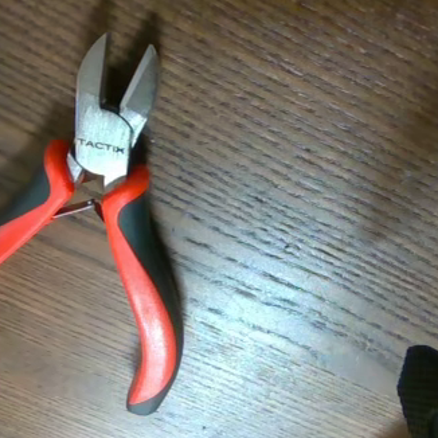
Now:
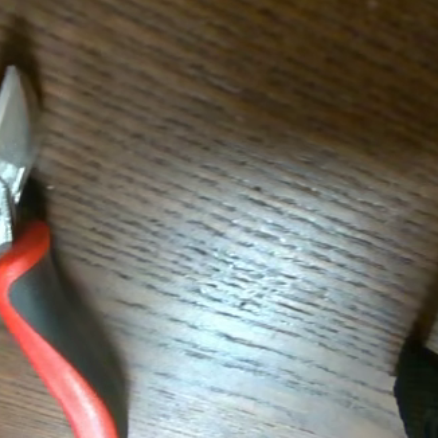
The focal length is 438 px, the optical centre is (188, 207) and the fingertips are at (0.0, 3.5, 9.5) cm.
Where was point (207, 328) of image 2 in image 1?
[256, 268]
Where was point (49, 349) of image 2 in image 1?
[138, 267]
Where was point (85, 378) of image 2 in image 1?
[161, 298]
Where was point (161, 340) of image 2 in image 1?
[217, 277]
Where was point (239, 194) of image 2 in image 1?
[294, 153]
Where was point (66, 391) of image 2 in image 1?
[145, 305]
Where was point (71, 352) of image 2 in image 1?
[153, 274]
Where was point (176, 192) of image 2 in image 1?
[247, 150]
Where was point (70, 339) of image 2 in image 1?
[153, 262]
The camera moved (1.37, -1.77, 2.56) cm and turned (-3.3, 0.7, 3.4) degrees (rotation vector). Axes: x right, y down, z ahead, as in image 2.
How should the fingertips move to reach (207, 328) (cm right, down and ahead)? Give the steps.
In image 1: (256, 268)
Lens distortion: small
Without the rotation = (256, 268) rotated by (3.3, -0.7, -3.4) degrees = (253, 238)
Disparity in y = 238 - 328 = -90 px
Pixels from centre = 238 - 207 = 31 px
Depth = (focal length * move down - pixels from centre * move ahead) / disparity = (438 * (-1.77) - 31 * 2.56) / (-90) = (-775.26 - 79.36) / (-90) = -854.62 / (-90) = 9.5 cm
Right of the camera = (x - centre x) * depth / focal length = (207 - 188) * 9.5 / 438 = 0.4 cm
Down from the camera = (y - centre y) * depth / focal length = (328 - 207) * 9.5 / 438 = 2.6 cm
From the fingertips = (right, down, depth) - fingertips = (0.4, 2.6, 9.5) - (0.0, 3.5, 9.5) = (0.4, -0.9, 0.0) cm
Between the fingers? yes
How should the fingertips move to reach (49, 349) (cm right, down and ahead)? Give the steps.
In image 1: (138, 267)
Lens distortion: small
Without the rotation = (138, 267) rotated by (3.3, -0.7, -3.4) degrees = (136, 245)
Disparity in y = 245 - 349 = -104 px
Pixels from centre = 245 - 207 = 38 px
Depth = (focal length * move down - pixels from centre * move ahead) / disparity = (438 * (-1.77) - 38 * 2.56) / (-104) = (-775.26 - 97.28) / (-104) = -872.54 / (-104) = 8.4 cm
Right of the camera = (x - centre x) * depth / focal length = (49 - 188) * 8.4 / 438 = -2.7 cm
Down from the camera = (y - centre y) * depth / focal length = (349 - 207) * 8.4 / 438 = 2.7 cm
From the fingertips = (right, down, depth) - fingertips = (-2.7, 2.7, 8.4) - (0.0, 3.5, 9.5) = (-2.7, -0.8, -1.1) cm
Between the fingers? maybe
